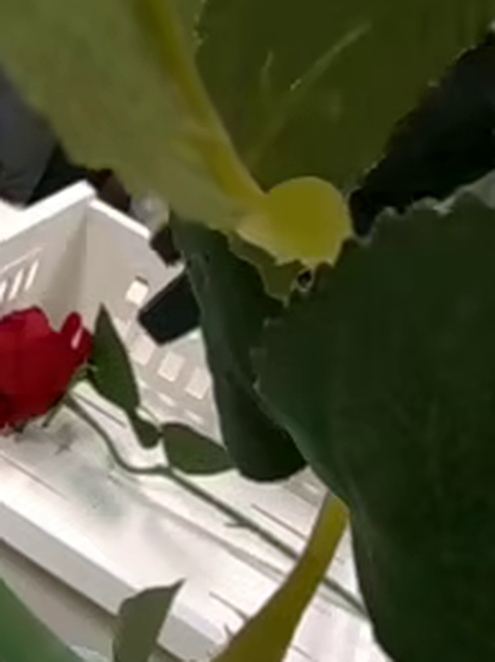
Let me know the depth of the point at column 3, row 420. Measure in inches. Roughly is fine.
25

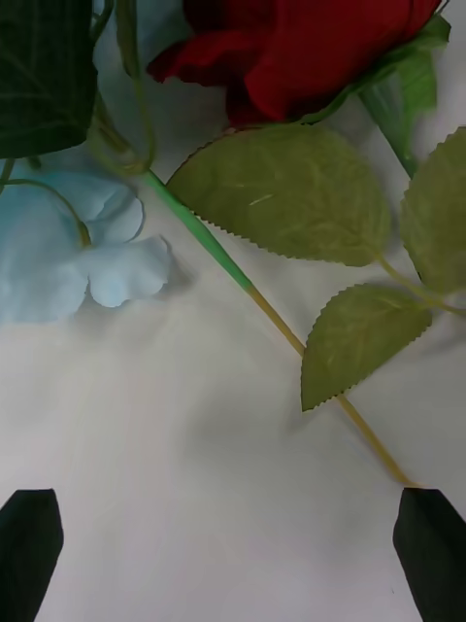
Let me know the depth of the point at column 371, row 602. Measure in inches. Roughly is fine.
7

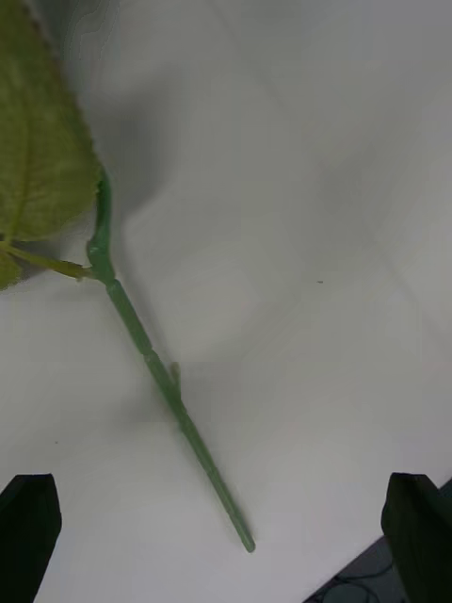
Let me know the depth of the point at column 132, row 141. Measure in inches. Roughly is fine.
5

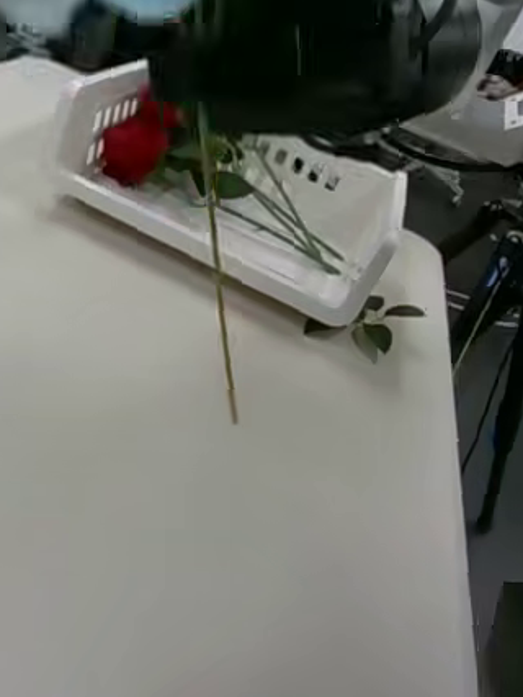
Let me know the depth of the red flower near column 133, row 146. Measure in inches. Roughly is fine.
27

